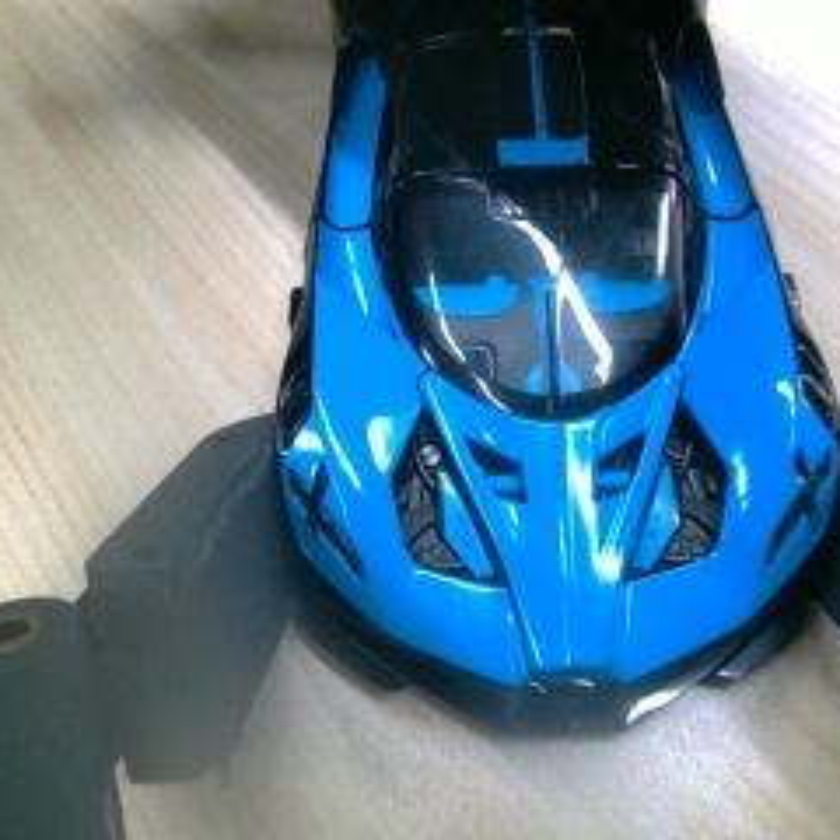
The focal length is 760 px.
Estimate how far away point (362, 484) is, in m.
0.079
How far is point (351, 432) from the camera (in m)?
0.081
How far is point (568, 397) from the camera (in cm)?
8.2
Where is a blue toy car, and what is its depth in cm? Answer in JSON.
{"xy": [554, 411], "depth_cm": 8.1}
